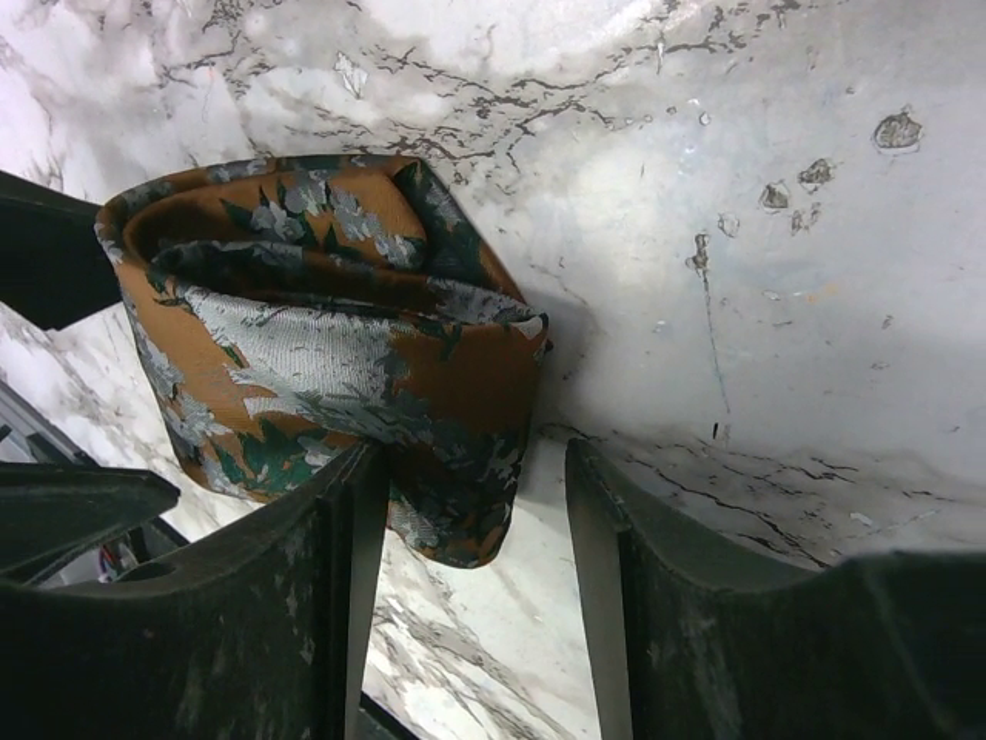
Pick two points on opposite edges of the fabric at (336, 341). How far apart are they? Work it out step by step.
Real span ≈ 9.6 cm
Endpoints: (123, 297), (534, 383)
Apparent span = √((534 - 123)² + (383 - 297)²) = 420 px
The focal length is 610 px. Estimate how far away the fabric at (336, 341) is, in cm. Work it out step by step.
Distance = focal length × real span / apparent span = 610 × 9.6 / 420 = 13.9 cm
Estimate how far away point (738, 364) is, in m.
0.117
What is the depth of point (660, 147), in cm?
11.1
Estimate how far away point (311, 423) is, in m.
0.136
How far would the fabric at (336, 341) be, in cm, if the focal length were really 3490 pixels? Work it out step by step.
Distance = focal length × real span / apparent span = 3490 × 9.6 / 420 = 79.8 cm
